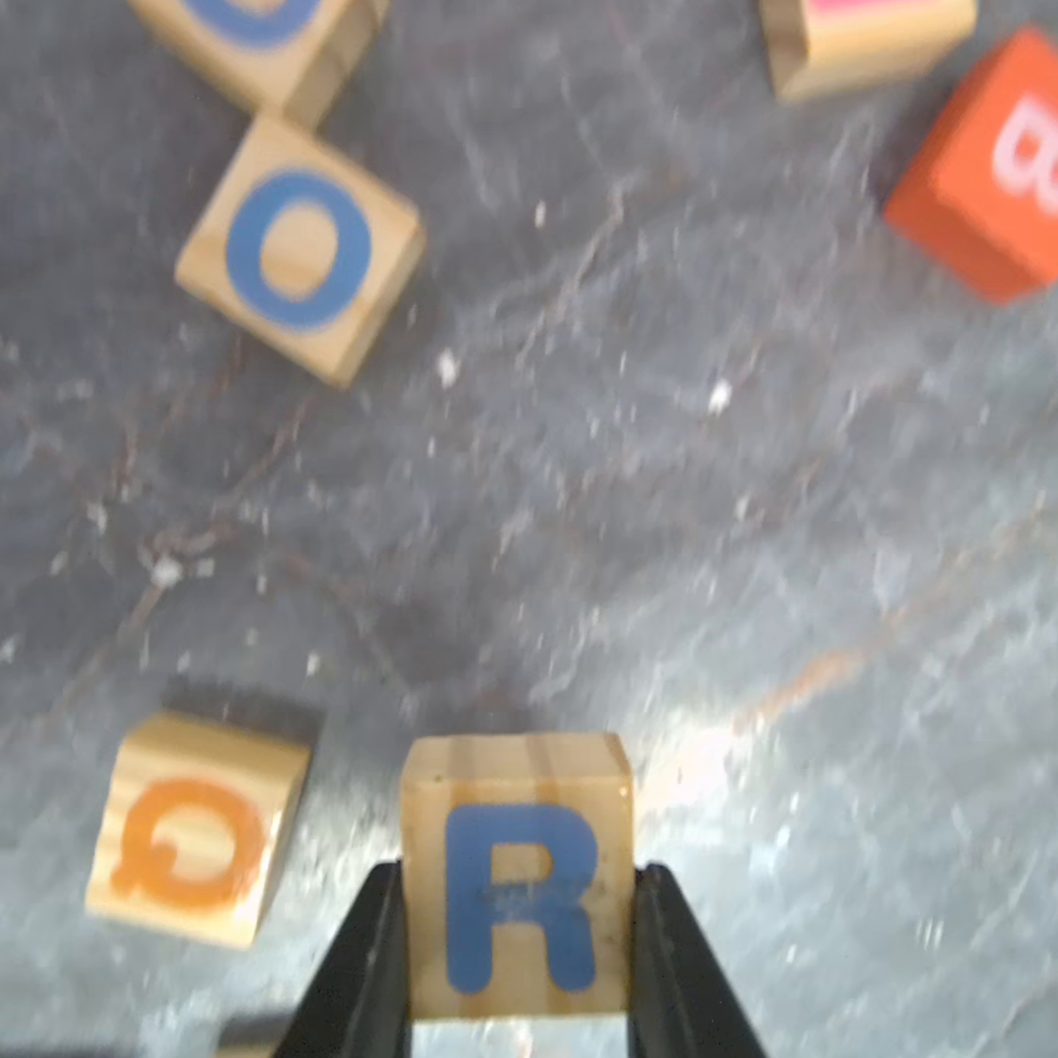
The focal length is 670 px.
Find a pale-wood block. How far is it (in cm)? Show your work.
Location: (305, 244)
Edge pixels: (251, 331), (357, 166)
Apparent size = √((357 - 251)² + (331 - 166)²) = 196 px
Physical size ≈ 3.1 cm
Depth = focal length × physical size / apparent size = 670 × 3.1 / 196 = 10.6 cm
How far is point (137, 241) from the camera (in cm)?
12.2
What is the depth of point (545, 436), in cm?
12.8
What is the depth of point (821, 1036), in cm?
14.1
